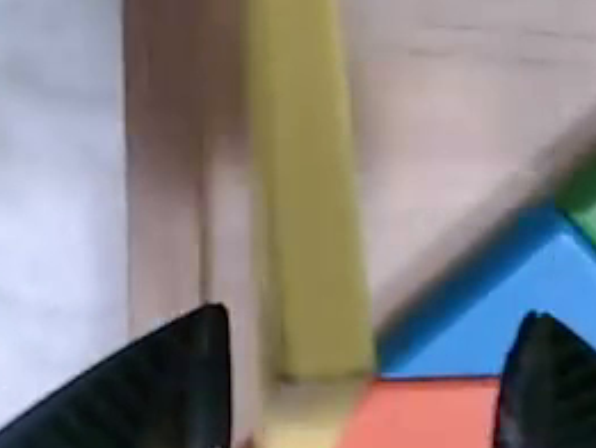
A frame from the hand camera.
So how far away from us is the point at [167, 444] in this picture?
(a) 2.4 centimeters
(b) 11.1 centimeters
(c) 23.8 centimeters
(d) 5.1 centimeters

b

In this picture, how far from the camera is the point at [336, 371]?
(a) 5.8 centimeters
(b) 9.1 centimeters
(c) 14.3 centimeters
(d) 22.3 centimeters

b

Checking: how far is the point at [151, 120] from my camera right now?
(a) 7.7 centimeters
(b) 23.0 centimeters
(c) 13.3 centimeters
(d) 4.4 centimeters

c

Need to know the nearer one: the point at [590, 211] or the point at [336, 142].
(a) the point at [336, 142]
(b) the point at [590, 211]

a

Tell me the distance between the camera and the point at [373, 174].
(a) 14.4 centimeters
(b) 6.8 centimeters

a

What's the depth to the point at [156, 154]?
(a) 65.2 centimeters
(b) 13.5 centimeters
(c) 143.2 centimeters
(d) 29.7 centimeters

b

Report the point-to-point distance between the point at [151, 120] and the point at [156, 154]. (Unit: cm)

0.5 centimeters

